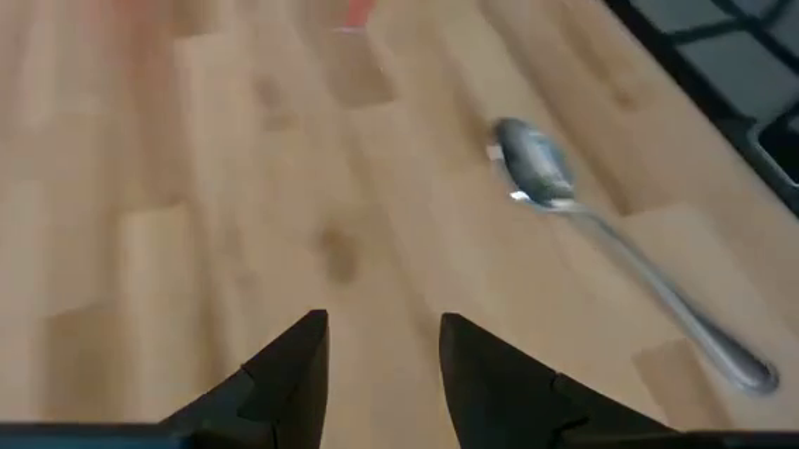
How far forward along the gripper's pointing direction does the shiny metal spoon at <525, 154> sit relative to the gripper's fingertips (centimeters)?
about 18.5 cm
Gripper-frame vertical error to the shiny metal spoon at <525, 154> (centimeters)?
2.1 cm up
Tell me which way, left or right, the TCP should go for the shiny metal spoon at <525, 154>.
right
